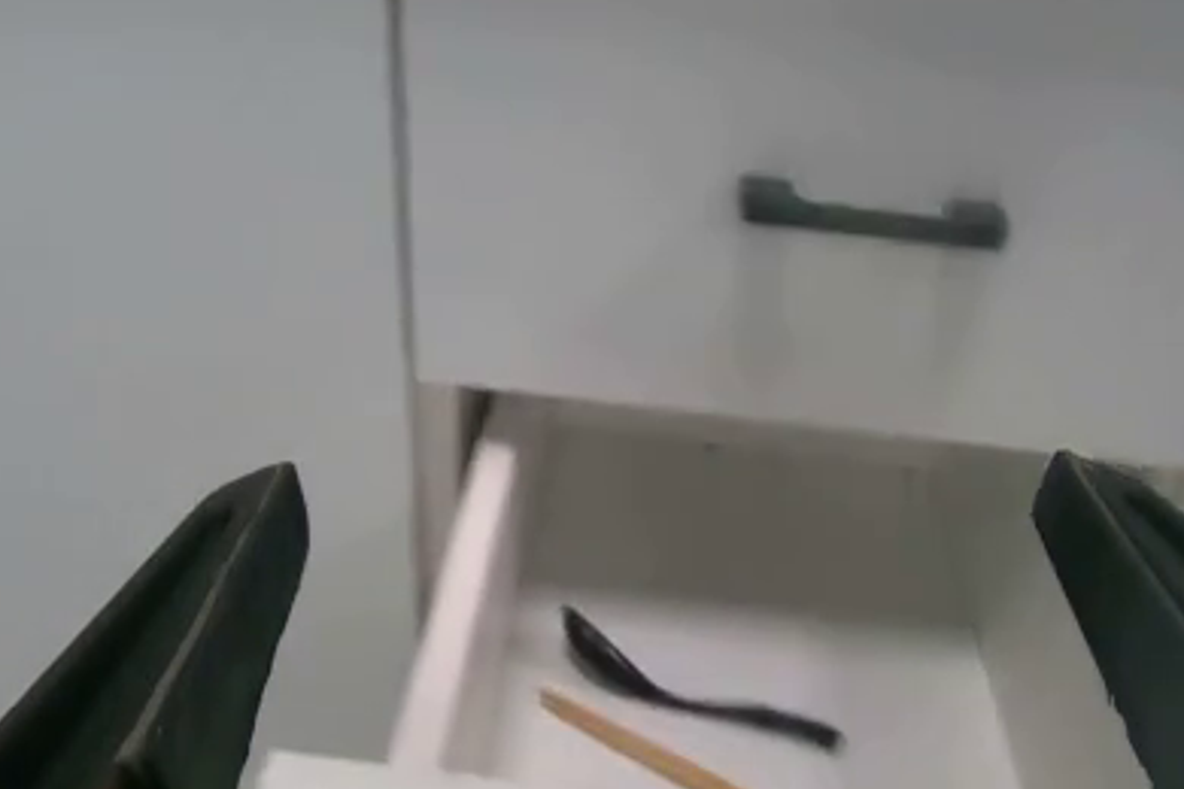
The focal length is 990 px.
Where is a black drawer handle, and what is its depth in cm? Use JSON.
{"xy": [966, 226], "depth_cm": 37.7}
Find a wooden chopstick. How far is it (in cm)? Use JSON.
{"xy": [663, 763], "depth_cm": 52.3}
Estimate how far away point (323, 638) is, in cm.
57.7
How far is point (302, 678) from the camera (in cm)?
60.3
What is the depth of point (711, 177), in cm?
38.7
